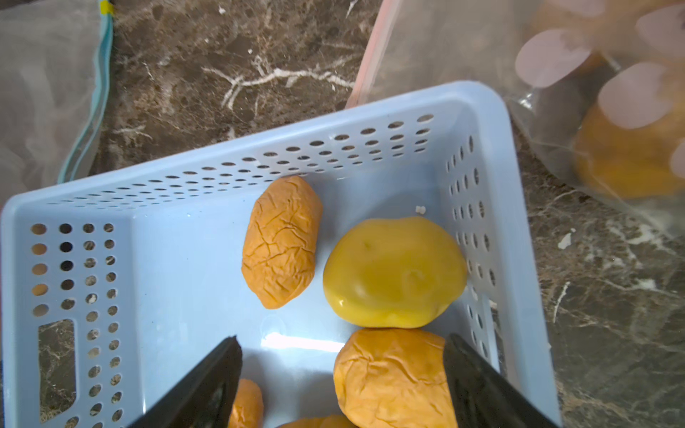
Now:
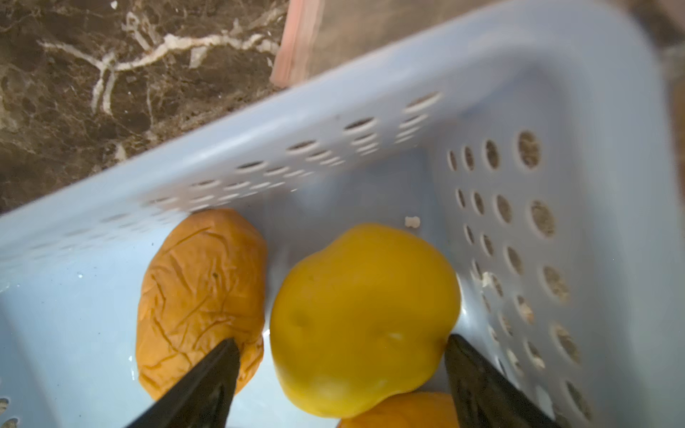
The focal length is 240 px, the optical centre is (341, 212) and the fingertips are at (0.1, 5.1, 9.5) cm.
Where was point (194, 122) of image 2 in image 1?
[281, 118]
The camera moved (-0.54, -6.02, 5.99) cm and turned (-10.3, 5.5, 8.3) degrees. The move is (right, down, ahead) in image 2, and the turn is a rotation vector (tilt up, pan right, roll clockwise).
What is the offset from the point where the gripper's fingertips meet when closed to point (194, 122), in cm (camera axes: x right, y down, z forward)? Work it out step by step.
Same point in image 1: (281, 118)
Lens distortion: small, but non-square pixels can throw off triangulation
Depth ≈ 13.6 cm
Right of the camera ≈ -8.3 cm
Down from the camera ≈ -4.8 cm
From the fingertips = (right, down, depth) - fingertips = (-8.3, -4.8, 13.6) - (0.1, 5.1, 9.5) = (-8.4, -9.9, 4.1) cm
Is that point where the fingertips would close? no
